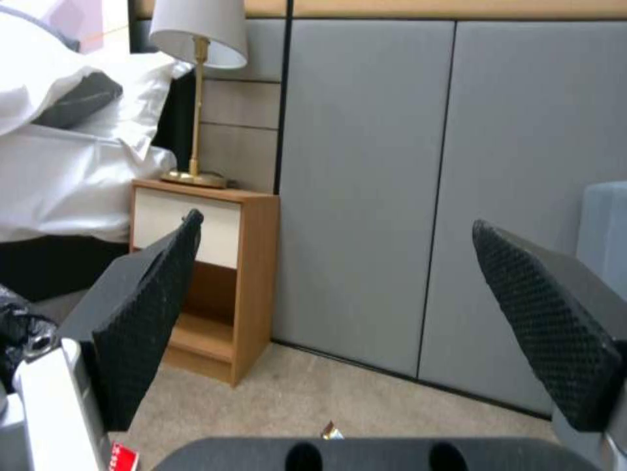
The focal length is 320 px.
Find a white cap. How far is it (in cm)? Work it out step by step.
Position in the image: (179, 20)
Edge pixels: (149, 34), (245, 34)
Size in the image = 245 - 149 = 96 px
True size: about 27.4 cm
Depth = focal length * true size / size in the image = 320 * 27.4 / 96 = 91.3 cm
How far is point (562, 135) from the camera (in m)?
0.920
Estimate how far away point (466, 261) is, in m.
1.015
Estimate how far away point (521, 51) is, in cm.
93.2
